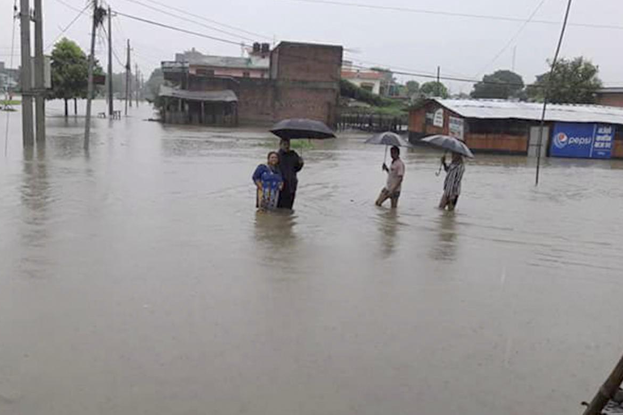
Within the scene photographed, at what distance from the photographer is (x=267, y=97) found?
52641 mm

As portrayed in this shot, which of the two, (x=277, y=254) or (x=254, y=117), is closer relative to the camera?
(x=277, y=254)

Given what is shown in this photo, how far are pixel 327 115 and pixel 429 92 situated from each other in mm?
28754

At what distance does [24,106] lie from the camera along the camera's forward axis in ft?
68.2

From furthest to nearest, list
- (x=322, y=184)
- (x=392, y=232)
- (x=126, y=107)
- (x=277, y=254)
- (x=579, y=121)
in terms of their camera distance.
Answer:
(x=126, y=107) > (x=579, y=121) > (x=322, y=184) > (x=392, y=232) > (x=277, y=254)

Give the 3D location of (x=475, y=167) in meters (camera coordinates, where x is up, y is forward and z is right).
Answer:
(1.60, 24.18, 6.58)

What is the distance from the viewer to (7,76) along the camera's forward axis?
40743 millimetres

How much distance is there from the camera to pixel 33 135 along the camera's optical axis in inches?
842

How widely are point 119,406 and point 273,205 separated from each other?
6.87 metres

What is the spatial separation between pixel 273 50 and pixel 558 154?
31.0 m

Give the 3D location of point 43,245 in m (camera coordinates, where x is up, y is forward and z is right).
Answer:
(-0.49, 7.80, -3.47)

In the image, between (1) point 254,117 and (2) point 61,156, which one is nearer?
(2) point 61,156

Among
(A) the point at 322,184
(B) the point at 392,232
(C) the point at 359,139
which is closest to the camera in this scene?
(B) the point at 392,232

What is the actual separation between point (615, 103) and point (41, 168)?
4507cm

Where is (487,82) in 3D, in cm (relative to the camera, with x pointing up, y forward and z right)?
(1057, 5086, 1487)

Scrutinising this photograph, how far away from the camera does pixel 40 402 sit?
3.75 meters

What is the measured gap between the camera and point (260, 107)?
52.7 meters

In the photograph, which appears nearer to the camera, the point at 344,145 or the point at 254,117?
the point at 344,145

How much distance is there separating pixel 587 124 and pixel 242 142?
18.9 m

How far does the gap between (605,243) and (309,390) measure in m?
7.39

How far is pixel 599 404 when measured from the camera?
7.53 feet

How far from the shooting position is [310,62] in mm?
52090

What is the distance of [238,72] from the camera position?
7127 cm
